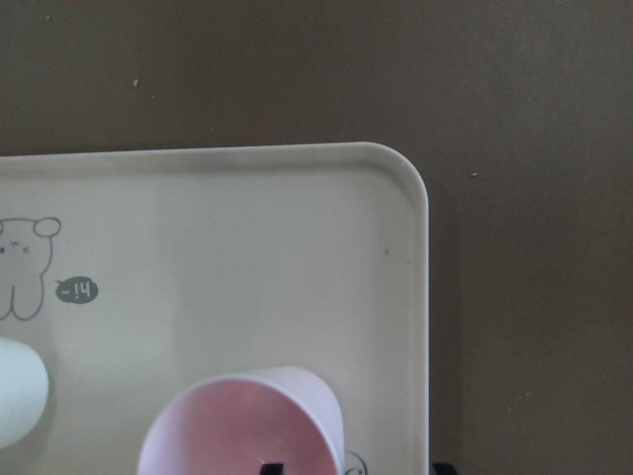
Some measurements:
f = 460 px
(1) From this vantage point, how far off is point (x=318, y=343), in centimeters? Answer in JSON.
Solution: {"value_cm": 24.1}
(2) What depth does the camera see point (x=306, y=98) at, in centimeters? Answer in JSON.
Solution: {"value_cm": 25.9}
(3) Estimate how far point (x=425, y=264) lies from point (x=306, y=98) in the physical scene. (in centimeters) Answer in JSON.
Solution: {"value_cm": 11.4}
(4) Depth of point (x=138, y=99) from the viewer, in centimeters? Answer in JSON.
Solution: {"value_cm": 27.9}
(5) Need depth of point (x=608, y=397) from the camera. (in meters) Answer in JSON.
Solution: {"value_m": 0.215}
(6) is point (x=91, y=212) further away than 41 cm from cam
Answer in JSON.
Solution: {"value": false}
